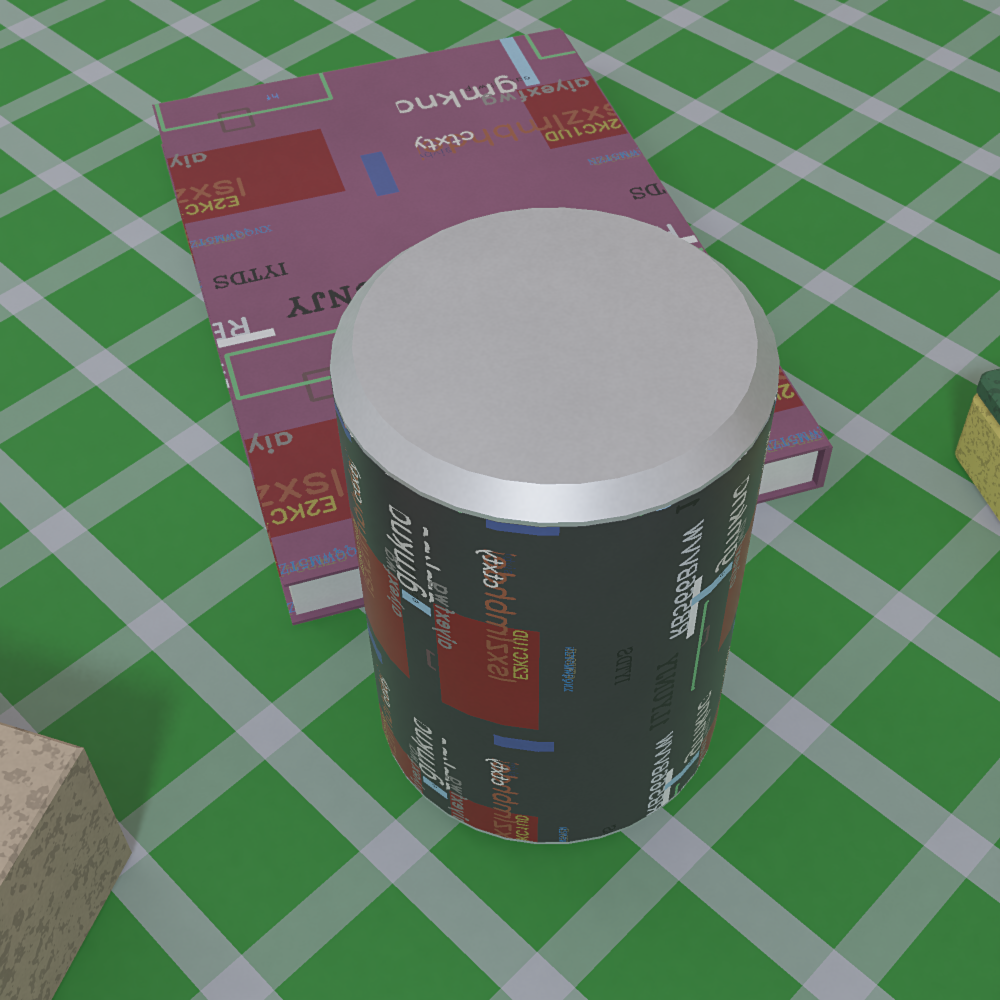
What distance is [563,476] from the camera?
0.210m

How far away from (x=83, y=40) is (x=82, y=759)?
1.054 ft

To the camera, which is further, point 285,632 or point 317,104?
point 317,104

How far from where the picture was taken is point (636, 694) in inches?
9.85

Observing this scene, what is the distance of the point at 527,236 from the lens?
24.7 cm

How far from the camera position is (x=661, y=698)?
0.839 ft

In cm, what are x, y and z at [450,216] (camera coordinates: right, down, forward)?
(-1.4, -8.1, 40.2)

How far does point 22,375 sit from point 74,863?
6.46 inches

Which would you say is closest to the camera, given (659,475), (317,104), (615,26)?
(659,475)

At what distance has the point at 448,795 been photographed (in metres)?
0.284

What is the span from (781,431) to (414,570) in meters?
0.143

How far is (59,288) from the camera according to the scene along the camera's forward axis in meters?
0.408

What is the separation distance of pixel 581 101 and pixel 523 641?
253 millimetres

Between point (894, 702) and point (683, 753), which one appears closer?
point (683, 753)

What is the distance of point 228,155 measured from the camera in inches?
16.63

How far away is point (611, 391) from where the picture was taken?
222 millimetres

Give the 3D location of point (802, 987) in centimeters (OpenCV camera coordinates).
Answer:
(5.8, 9.3, 27.1)
